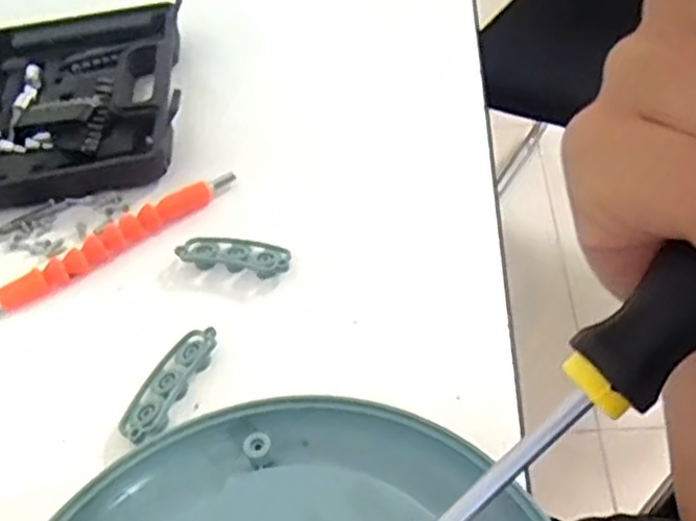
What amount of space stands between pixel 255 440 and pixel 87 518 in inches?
3.12

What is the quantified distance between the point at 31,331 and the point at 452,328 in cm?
24.1

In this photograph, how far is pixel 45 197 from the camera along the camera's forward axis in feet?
1.64

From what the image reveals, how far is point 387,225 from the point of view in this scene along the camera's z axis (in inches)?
17.33

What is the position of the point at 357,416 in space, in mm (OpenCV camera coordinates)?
(4, 73, 344)

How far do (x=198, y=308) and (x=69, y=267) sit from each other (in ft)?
0.29

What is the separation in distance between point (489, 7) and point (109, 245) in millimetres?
1915

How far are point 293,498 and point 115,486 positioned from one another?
8.3 centimetres

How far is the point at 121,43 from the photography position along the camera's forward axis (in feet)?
1.98

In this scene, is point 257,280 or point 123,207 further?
point 123,207

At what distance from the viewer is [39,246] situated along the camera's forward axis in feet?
1.58

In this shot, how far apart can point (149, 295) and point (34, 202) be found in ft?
0.40

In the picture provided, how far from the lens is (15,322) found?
0.44m

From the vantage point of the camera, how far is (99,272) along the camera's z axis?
46.3 centimetres

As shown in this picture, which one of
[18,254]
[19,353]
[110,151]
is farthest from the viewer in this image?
[110,151]

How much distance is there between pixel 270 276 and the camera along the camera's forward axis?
1.422 ft

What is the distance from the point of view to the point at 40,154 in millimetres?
528

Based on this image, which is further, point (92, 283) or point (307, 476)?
point (92, 283)

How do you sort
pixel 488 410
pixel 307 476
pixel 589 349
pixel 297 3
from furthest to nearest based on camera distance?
pixel 297 3, pixel 488 410, pixel 307 476, pixel 589 349

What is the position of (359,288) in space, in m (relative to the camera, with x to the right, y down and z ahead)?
(0.007, 0.016, 0.417)

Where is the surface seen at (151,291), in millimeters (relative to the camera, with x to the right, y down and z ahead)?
(-116, 18, 446)

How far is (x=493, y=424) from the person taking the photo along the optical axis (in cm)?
35.8

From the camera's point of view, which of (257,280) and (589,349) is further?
(257,280)
